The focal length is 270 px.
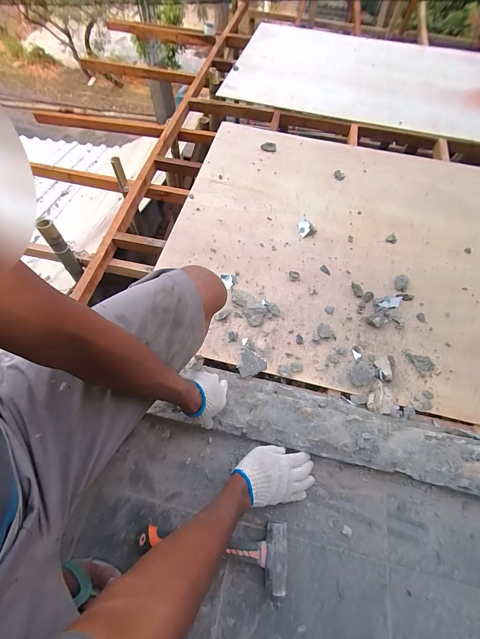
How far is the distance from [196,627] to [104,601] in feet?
1.170

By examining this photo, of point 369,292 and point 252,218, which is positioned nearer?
point 369,292

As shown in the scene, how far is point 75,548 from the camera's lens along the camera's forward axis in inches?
20.69

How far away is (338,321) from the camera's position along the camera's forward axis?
87.9 centimetres

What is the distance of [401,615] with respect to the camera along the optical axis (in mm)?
471

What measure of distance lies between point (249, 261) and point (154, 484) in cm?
72.7

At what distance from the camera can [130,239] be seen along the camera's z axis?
1037mm

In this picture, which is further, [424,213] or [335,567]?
[424,213]

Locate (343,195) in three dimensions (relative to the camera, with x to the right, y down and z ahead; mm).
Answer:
(424, -506, 1107)

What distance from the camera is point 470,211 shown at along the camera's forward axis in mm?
1068

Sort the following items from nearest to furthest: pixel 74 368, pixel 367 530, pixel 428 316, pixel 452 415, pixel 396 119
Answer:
pixel 74 368 < pixel 367 530 < pixel 452 415 < pixel 428 316 < pixel 396 119

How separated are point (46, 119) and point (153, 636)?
2073 millimetres

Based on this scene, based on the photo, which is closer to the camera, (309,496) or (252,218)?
(309,496)

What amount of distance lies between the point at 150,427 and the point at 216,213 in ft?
2.691

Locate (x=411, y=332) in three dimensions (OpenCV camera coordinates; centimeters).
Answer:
(54.1, 4.0, 85.3)

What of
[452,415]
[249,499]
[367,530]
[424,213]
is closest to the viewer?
[249,499]

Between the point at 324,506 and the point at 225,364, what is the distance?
0.427m

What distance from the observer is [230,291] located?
0.925 meters

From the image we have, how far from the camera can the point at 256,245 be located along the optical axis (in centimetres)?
101.5

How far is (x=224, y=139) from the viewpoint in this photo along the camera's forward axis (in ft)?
4.164

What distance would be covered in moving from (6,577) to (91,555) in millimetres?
302

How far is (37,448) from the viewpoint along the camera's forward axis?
0.362 meters

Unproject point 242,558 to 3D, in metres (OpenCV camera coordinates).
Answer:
(0.005, 0.447, 0.507)
